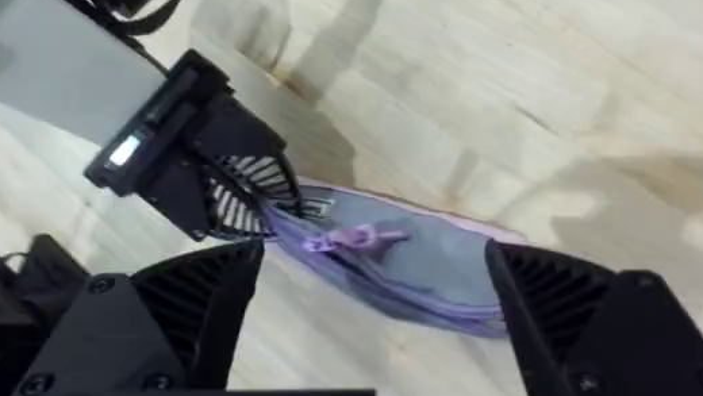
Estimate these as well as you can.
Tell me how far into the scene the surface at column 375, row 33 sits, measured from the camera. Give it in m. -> Approximately 0.405 m.
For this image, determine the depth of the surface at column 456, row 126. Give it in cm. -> Approximately 38.4 cm.
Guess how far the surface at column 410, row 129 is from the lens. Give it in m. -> 0.398 m from the camera.
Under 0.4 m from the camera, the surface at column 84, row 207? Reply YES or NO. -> NO
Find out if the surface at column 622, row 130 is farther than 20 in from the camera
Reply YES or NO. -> NO
